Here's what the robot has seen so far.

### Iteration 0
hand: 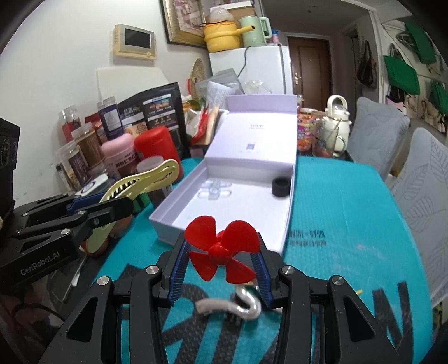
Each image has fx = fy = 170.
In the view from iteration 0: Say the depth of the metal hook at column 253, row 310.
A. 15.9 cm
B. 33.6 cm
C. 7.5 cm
A

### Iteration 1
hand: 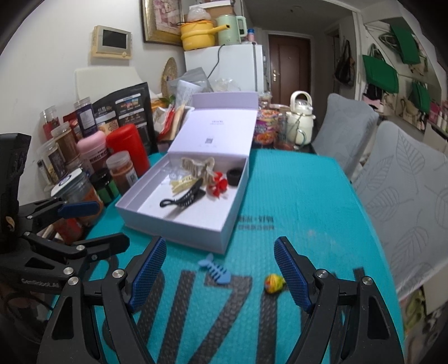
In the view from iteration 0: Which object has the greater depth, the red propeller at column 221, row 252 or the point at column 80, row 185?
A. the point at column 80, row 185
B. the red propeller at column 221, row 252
A
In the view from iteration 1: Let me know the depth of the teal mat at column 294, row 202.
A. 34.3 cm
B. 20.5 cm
A
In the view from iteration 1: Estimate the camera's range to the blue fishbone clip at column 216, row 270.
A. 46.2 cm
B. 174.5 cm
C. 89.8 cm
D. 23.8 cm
D
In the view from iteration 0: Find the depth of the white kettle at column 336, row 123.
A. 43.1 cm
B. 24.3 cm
A
